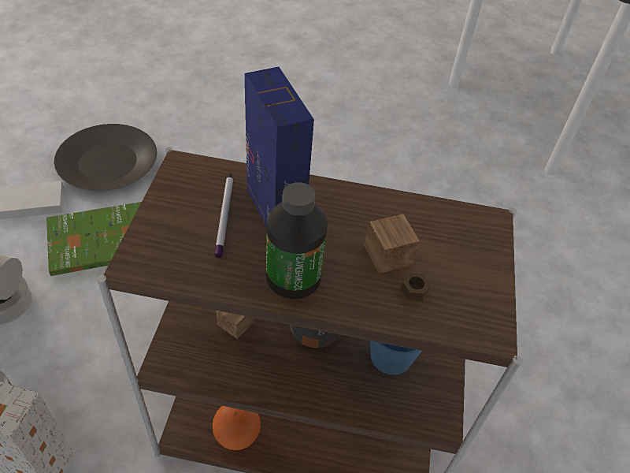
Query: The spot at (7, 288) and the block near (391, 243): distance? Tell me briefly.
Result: Somewhere around 29.8 inches.
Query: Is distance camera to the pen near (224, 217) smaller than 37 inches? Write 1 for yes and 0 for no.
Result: 1
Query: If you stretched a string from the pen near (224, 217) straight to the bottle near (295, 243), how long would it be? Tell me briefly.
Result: Close to 5.9 inches.
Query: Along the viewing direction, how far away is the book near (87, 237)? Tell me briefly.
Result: Somewhere near 49.1 inches.
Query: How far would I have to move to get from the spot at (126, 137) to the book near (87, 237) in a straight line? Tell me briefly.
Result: The distance is about 12.4 inches.
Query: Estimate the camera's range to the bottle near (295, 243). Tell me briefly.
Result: Maybe 22.6 inches.
